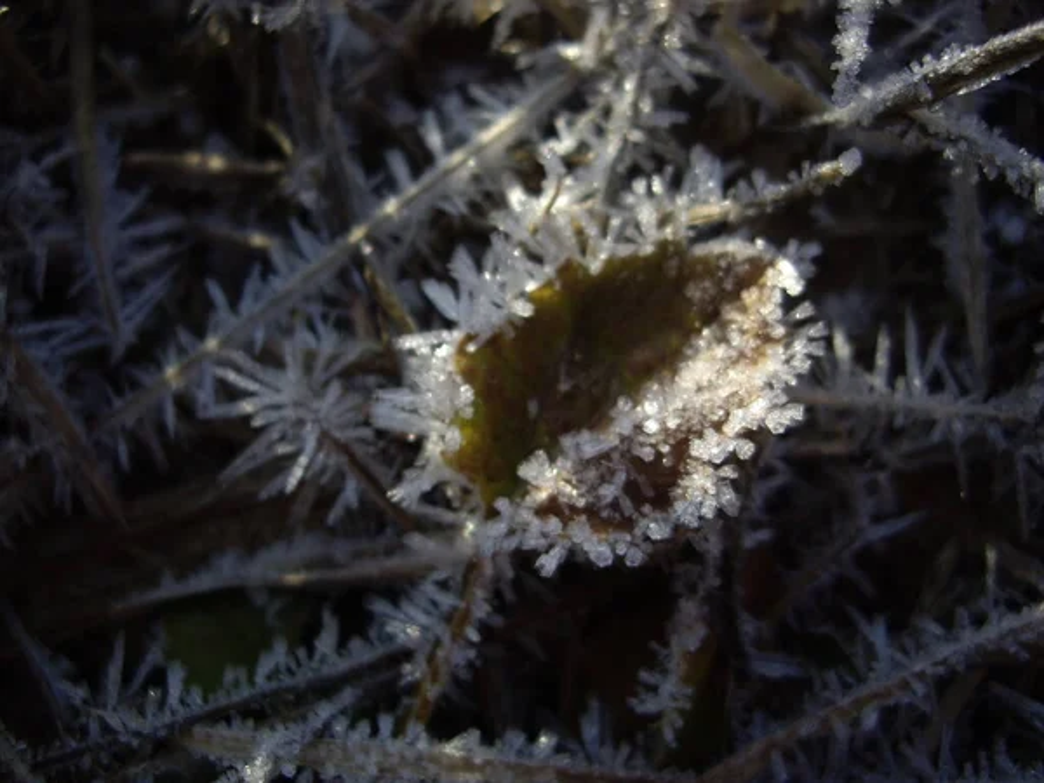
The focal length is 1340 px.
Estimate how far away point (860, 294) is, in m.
0.075
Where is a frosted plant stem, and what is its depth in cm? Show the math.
Location: (350, 247)
Edge pixels: (103, 428), (580, 73)
Apparent size = √((580 − 103)² + (428 − 73)²) = 595 px
Actual size ≈ 3.3 cm
Depth = focal length × actual size / apparent size = 1340 × 3.3 / 595 = 7.4 cm
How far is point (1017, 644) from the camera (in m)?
0.067
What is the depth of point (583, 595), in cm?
7.2
